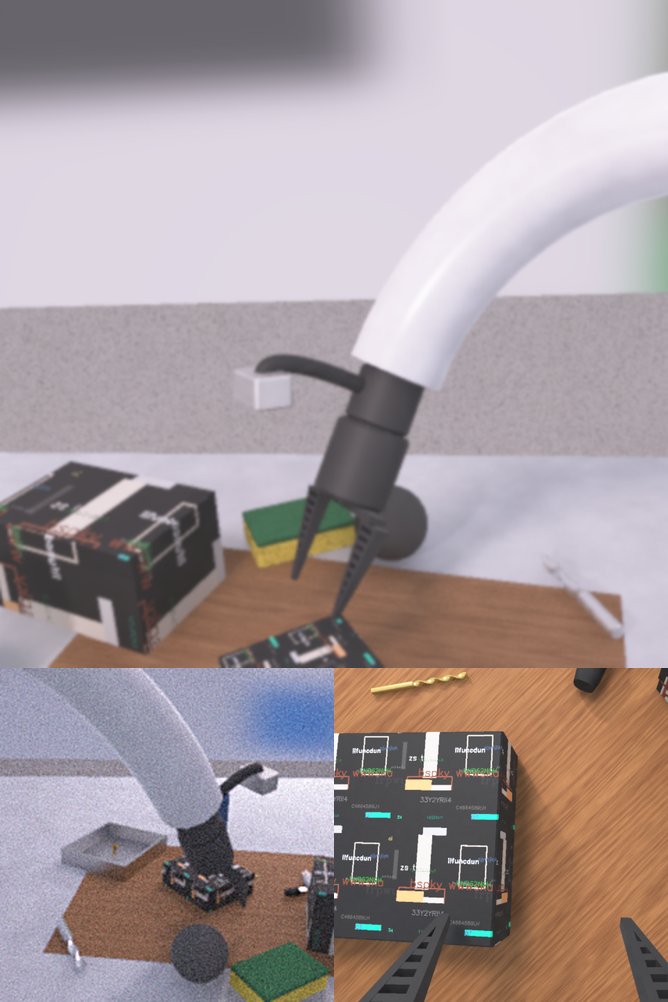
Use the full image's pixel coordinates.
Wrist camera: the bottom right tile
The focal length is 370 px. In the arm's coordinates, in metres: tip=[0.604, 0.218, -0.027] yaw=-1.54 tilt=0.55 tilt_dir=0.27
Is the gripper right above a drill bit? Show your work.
Drill bit: at (416, 683)
Where the gripper would land: (547, 910)
Gap right in the picture ≈ -0.079 m
Gap up in the picture ≈ 0.125 m
Picture right, in the arm's axes = (cos(yaw), sin(yaw)) = (cos(-1.54), sin(-1.54)) = (0.031, -1.000)
Picture up, in the arm's axes = (-sin(yaw), cos(yaw)) = (1.000, 0.031)
Move = gap right × picture right + gap up × picture up = -0.079 × (0.031, -1.000) + 0.125 × (1.000, 0.031) = (0.123, 0.083) m
Target = tip + move = (0.604, 0.218) + (0.123, 0.083) = (0.727, 0.301) m
Distance to move = √(0.123² + 0.083²) = 0.148 m
Lined up (within 0.02 m)? 0.148 ≥ 0.02, so no
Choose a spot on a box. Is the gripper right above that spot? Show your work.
Box: at (417, 835)
Where the gripper would land: (547, 910)
Gap right in the picture ≈ -0.055 m
Gap up in the picture ≈ 0.035 m
Picture right, in the arm's axes = (cos(yaw), sin(yaw)) = (cos(-1.54), sin(-1.54)) = (0.031, -1.000)
Picture up, in the arm's axes = (-sin(yaw), cos(yaw)) = (1.000, 0.031)
Move = gap right × picture right + gap up × picture up = -0.055 × (0.031, -1.000) + 0.035 × (1.000, 0.031) = (0.033, 0.056) m
Target = tip + move = (0.604, 0.218) + (0.033, 0.056) = (0.637, 0.274) m
Distance to move = √(0.033² + 0.056²) = 0.065 m
Lined up (within 0.02 m)? 0.065 ≥ 0.02, so no
